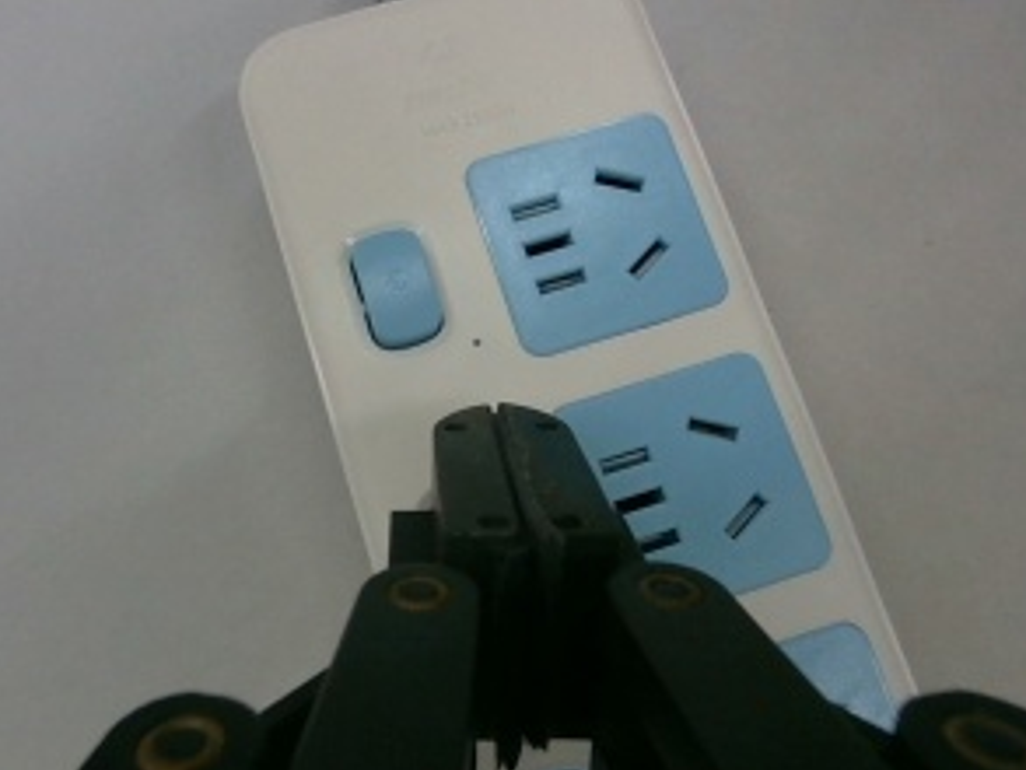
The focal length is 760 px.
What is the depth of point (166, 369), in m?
0.148
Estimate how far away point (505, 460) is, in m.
0.085
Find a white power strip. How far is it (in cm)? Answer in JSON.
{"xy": [309, 208], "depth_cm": 12.5}
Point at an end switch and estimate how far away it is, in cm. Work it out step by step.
Pixel: (393, 292)
Edge pixels: (379, 231), (414, 345)
Span in the image = sqrt((414 - 379)^2 + (345 - 231)^2) = 119 px
Actual span: about 1.9 cm
Depth = focal length * actual span / span in the image = 760 * 1.9 / 119 = 12.1 cm
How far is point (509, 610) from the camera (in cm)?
7.0
